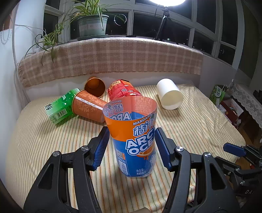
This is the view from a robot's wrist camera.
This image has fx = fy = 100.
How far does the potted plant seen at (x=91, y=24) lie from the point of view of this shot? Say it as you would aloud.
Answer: Thirty centimetres
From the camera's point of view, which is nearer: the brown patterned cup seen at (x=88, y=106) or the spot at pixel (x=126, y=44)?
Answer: The brown patterned cup seen at (x=88, y=106)
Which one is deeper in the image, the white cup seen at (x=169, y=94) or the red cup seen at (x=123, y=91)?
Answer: The white cup
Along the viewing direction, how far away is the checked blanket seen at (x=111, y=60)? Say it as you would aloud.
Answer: Thirty-three centimetres
